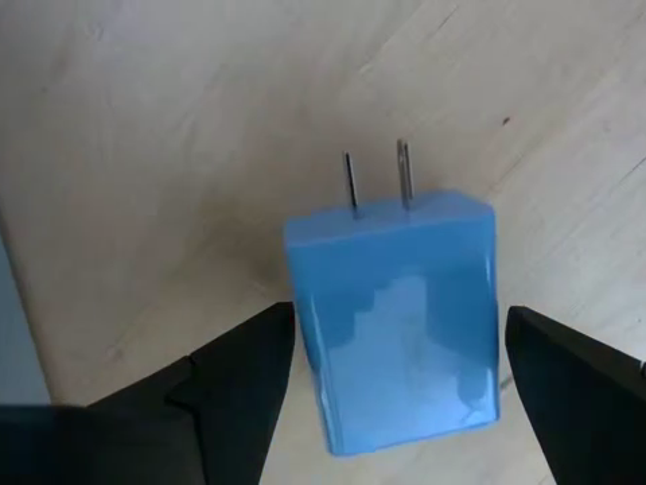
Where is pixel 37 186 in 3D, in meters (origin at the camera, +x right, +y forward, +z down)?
(-0.065, 0.105, -0.013)

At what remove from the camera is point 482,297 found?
0.09m

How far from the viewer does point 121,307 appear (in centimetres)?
11.5

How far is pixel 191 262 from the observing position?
11.3cm

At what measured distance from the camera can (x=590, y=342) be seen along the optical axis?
7.9 centimetres

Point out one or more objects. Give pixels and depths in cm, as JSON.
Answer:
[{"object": "blue plug adapter", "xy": [393, 317], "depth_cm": 9.3}]

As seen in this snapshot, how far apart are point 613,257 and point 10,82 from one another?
159mm

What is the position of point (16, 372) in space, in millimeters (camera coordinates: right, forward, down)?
(-76, 113, 32)

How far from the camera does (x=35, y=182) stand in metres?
0.10

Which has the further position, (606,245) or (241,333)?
(606,245)

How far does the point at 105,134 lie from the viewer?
0.10 m

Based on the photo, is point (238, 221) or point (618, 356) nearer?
point (618, 356)

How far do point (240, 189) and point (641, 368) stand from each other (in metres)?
0.09

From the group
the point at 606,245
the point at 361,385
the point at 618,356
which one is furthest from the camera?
the point at 606,245

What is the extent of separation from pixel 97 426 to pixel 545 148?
0.11 metres

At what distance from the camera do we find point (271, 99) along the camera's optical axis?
10.3 cm

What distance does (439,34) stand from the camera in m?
0.10

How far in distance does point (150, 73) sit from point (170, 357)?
71mm
